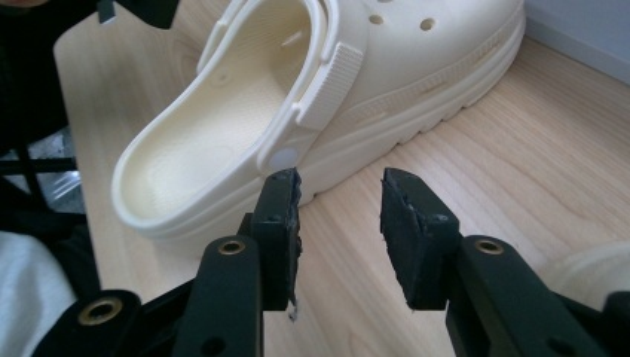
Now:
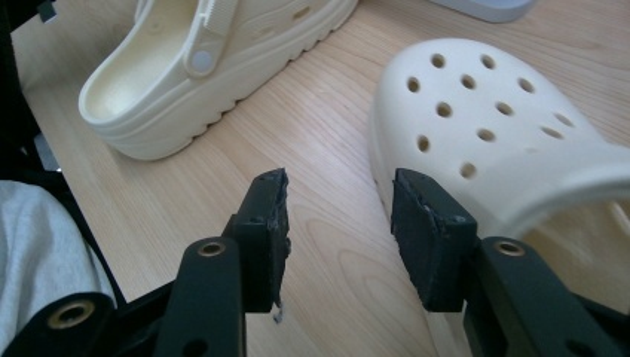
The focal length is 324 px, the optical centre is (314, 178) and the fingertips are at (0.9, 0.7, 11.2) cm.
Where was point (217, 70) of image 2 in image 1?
[300, 165]
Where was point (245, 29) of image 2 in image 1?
[351, 114]
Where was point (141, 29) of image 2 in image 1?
[204, 83]
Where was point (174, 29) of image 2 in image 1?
[247, 82]
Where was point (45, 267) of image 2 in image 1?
out of view
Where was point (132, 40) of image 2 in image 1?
[190, 98]
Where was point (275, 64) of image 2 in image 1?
[377, 150]
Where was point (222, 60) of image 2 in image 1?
[309, 152]
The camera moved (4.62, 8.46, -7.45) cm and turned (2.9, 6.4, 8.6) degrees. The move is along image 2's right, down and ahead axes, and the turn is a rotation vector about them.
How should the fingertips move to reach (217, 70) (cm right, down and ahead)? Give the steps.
In image 1: (300, 165)
Lens distortion: small
Without the rotation = (300, 165) rotated by (-2.9, -6.4, -8.6) degrees = (263, 186)
Disparity in y = 186 - 70 = 116 px
Pixels from centre = 186 - 178 = 8 px
Depth = (focal length * move down - pixels from centre * move ahead) / disparity = (324 * 8.46 - 8 * (-7.45)) / 116 = (2741.04 - (-59.6)) / 116 = 2800.64 / 116 = 24.1 cm
Right of the camera = (x - centre x) * depth / focal length = (217 - 314) * 24.1 / 324 = -7.2 cm
Down from the camera = (y - centre y) * depth / focal length = (70 - 178) * 24.1 / 324 = -8.0 cm
Offset = (right, down, depth) - fingertips = (-7.2, -8.0, 24.1) - (0.9, 0.7, 11.2) = (-8.1, -8.7, 12.9) cm
Would closing now pinch that exact spot? no
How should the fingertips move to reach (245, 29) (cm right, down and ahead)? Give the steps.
In image 1: (351, 114)
Lens distortion: small
Without the rotation = (351, 114) rotated by (-2.9, -6.4, -8.6) degrees = (306, 129)
Disparity in y = 129 - 29 = 100 px
Pixels from centre = 129 - 178 = -49 px
Depth = (focal length * move down - pixels from centre * move ahead) / disparity = (324 * 8.46 - (-49) * (-7.45)) / 100 = (2741.04 - 365.05) / 100 = 2375.99 / 100 = 23.8 cm
Right of the camera = (x - centre x) * depth / focal length = (245 - 314) * 23.8 / 324 = -5.1 cm
Down from the camera = (y - centre y) * depth / focal length = (29 - 178) * 23.8 / 324 = -10.9 cm
Offset = (right, down, depth) - fingertips = (-5.1, -10.9, 23.8) - (0.9, 0.7, 11.2) = (-6.0, -11.6, 12.6) cm
Would closing now pinch that exact spot? no
